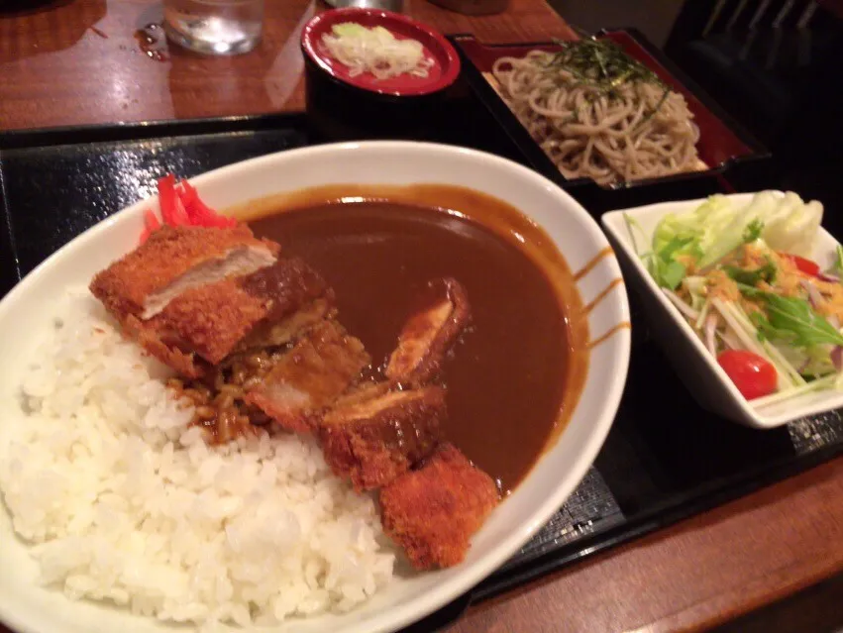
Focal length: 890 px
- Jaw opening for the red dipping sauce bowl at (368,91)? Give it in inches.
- about 3.1 inches
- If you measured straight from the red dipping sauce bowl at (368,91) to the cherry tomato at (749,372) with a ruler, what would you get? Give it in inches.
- about 9.1 inches
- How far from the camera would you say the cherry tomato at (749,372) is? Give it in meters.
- about 0.404 meters
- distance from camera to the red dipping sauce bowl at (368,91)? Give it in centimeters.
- about 45.6 centimeters
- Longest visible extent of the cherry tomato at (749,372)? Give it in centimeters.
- about 3.0 centimeters
